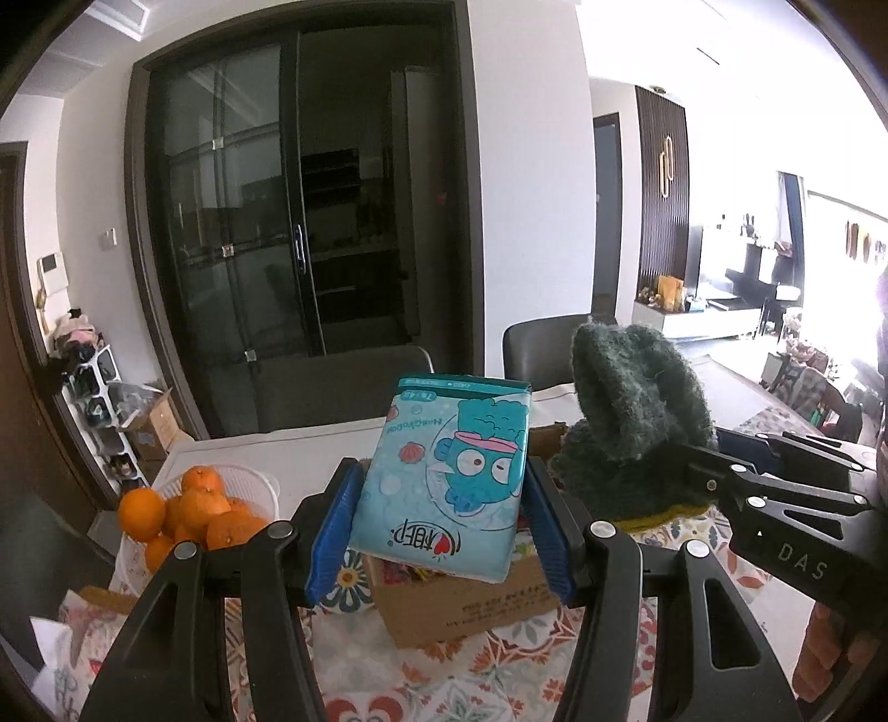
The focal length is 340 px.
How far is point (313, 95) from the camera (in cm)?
104.5
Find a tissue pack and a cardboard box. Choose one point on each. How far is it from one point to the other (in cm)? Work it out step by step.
Tissue pack: pixel (444, 478), depth ≈ 10.4 cm
Cardboard box: pixel (467, 600), depth ≈ 22.8 cm
Gap in the image plane ≈ 14.6 cm
Depth gap = 22.8 - 10.4 = 12.4 cm
Straight-line distance = √(gap in the image plane² + depth gap²) = √(14.6² + 12.4²) = 19.2 cm
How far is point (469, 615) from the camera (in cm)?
24.7
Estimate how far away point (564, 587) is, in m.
0.067
